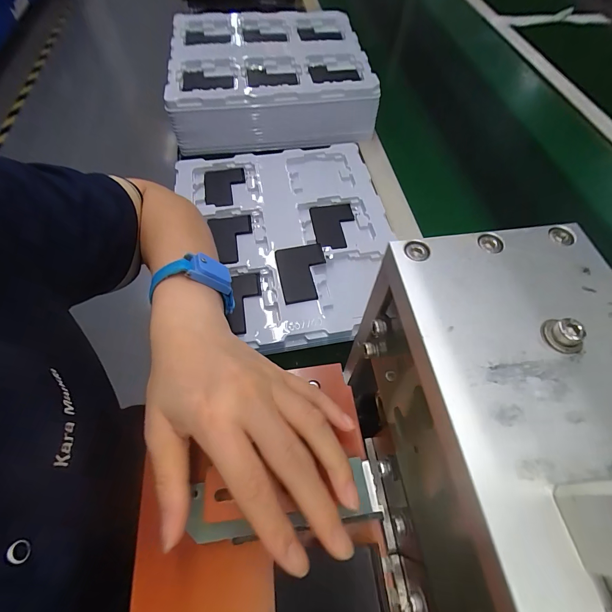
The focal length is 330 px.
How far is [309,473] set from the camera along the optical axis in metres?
0.163

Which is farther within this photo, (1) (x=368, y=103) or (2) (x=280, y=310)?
(1) (x=368, y=103)

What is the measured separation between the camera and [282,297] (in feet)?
1.227

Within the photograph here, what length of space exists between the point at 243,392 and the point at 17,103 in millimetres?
2795

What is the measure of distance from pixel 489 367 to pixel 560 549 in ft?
0.151

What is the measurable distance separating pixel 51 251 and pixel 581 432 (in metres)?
0.312

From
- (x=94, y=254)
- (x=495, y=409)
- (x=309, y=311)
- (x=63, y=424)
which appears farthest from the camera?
(x=309, y=311)

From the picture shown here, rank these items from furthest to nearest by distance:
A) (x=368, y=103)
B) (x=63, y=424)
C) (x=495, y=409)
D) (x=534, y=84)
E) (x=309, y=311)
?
(x=534, y=84) → (x=368, y=103) → (x=309, y=311) → (x=63, y=424) → (x=495, y=409)

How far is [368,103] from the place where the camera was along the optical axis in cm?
49.9

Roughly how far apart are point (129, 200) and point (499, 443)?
33.1 cm

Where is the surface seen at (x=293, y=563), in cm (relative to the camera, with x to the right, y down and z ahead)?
(-0.6, 11.6, 15.0)

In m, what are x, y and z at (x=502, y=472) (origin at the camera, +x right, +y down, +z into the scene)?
(0.052, 0.044, 0.088)

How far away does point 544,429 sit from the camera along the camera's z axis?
0.094 meters

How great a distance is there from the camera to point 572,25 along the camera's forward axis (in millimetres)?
894

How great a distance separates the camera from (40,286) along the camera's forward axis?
0.236 m

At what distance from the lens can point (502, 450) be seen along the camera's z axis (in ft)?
0.299

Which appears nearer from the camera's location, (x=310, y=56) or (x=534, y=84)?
(x=310, y=56)

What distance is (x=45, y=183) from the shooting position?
250mm

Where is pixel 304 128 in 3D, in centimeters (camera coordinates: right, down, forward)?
(-0.2, -28.1, 52.4)

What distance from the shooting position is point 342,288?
0.395 meters

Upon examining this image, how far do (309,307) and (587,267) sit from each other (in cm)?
26.7

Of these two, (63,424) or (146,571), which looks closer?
(146,571)

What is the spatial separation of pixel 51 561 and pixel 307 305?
278mm
